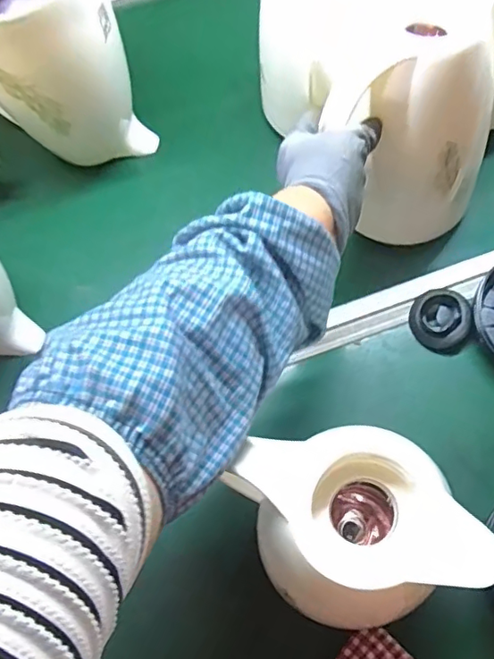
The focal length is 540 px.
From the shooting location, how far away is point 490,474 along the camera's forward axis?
0.484 meters

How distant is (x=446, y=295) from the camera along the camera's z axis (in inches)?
21.29

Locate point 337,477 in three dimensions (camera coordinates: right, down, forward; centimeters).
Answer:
(5.4, 8.9, 31.0)

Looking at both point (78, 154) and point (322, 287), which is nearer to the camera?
point (322, 287)

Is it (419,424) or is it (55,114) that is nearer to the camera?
(419,424)

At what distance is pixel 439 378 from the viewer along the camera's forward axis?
1.726ft

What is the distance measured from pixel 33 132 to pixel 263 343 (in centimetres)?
41.1

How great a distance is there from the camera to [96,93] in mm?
590

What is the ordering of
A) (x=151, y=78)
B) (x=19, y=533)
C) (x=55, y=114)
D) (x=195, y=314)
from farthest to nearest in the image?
(x=151, y=78)
(x=55, y=114)
(x=195, y=314)
(x=19, y=533)

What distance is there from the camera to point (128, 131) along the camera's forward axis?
2.167ft

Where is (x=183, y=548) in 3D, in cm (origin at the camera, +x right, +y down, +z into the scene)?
(-5.5, 19.0, 45.3)

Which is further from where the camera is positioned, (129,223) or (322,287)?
(129,223)

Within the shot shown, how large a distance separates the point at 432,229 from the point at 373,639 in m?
0.407

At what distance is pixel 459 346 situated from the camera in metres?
0.533

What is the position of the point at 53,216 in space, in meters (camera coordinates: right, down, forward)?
(-0.206, -0.114, 0.646)

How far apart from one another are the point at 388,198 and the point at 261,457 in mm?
327

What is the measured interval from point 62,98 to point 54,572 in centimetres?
47.0

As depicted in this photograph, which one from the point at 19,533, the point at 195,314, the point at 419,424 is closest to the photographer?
the point at 19,533

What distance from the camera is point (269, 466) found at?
0.326m

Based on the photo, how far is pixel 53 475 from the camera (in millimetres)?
231

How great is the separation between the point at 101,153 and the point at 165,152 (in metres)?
0.071

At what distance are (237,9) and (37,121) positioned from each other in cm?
34.5

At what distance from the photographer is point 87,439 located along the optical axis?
251mm
